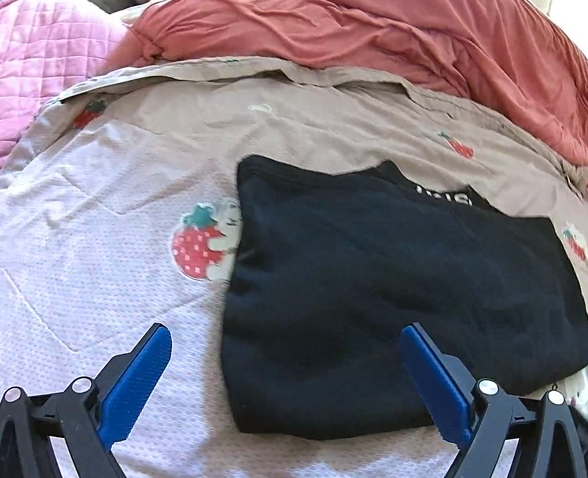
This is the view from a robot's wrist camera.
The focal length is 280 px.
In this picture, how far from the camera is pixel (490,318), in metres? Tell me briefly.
Relative to the camera, pixel (490,318) sits at a depth of 0.188 m.

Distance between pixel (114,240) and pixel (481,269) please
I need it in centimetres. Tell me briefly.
The straight-line distance between pixel (114,240) and pixel (481,269) is 33.2 cm.

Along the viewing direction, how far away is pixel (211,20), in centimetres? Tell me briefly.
The distance between the lens and pixel (211,20) is 40.2 cm.

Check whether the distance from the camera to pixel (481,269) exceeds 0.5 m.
No

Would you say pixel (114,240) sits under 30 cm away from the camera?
Yes

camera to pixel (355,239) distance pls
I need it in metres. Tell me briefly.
Pixel (355,239) lies at roughly 0.208 m from the camera.

